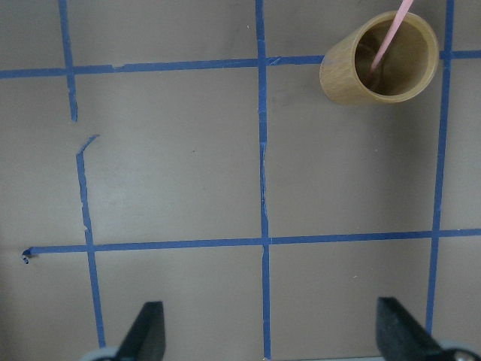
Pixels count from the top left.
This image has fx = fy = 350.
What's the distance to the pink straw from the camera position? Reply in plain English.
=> Roughly 30.4 cm.
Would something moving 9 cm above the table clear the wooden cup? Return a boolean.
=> false
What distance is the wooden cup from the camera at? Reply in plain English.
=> Looks like 35.7 cm.
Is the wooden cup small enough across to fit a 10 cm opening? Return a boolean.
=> true
